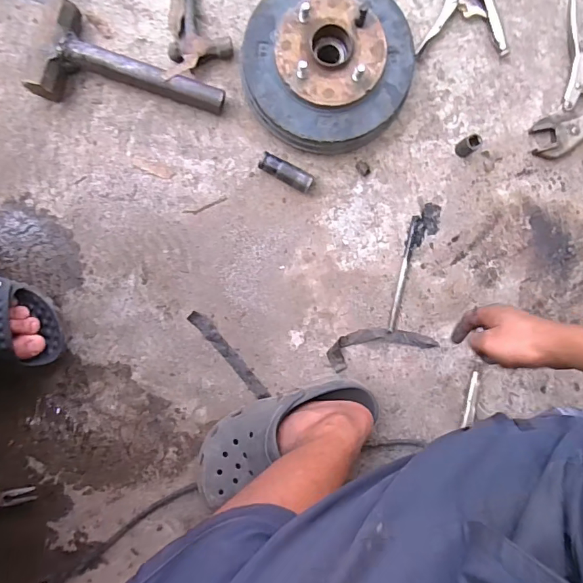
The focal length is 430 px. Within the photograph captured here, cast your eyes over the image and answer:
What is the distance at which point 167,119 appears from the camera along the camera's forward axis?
596mm

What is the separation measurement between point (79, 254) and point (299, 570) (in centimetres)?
51.1

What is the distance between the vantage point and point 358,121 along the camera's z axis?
1.831ft

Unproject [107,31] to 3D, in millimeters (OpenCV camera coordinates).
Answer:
(-256, -364, 584)

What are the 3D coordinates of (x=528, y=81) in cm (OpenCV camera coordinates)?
(34.5, -30.7, 61.6)

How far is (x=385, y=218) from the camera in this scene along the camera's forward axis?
2.029ft

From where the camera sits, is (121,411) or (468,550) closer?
(468,550)

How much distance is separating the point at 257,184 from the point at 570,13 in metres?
0.509

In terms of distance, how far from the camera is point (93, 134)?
0.591m

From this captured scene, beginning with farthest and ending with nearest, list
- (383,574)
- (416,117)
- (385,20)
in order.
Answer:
(416,117) > (385,20) > (383,574)

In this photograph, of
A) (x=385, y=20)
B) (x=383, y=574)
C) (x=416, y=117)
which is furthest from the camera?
(x=416, y=117)

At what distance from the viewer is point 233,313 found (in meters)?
0.617

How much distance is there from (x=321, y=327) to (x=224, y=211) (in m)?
0.218

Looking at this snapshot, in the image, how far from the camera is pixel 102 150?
59.2cm

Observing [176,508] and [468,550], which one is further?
[176,508]

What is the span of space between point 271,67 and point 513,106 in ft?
1.172

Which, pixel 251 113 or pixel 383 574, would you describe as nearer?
pixel 383 574

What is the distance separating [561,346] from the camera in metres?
0.411

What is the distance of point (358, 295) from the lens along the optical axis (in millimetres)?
622

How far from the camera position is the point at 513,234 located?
0.624 m

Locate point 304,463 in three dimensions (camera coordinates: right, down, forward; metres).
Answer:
(0.013, 0.169, 0.421)

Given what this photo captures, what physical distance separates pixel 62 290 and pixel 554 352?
0.614 m

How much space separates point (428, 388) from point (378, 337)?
0.107 meters
